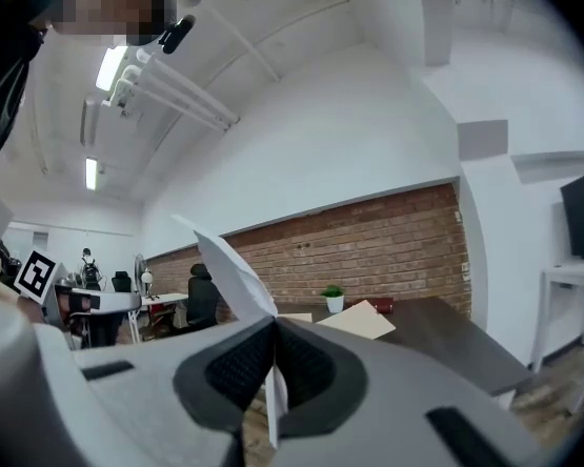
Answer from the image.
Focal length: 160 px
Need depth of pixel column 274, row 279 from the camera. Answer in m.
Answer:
1.320 metres or so.
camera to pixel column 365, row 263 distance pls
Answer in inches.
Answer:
Close to 39.7 inches.
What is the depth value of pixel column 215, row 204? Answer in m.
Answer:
Around 1.620 metres.
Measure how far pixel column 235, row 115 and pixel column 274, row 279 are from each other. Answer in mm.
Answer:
Just about 1914 millimetres.
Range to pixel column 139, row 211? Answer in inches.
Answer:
Around 126.2 inches.
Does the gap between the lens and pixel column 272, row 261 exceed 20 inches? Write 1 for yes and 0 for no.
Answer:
1
